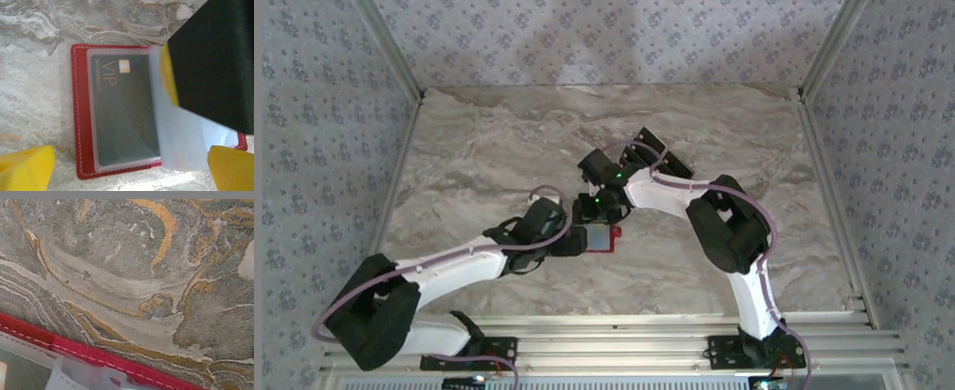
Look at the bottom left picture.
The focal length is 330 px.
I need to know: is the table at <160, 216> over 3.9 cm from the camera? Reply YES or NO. YES
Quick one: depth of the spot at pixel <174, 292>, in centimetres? 8.9 cm or so.
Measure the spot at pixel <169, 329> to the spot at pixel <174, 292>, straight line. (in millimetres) 10 mm or so.
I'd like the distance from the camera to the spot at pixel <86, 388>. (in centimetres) 9.1 cm.
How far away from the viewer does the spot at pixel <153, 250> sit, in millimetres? Approximately 89 mm.
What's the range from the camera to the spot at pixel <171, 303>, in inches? Close to 3.5 in.
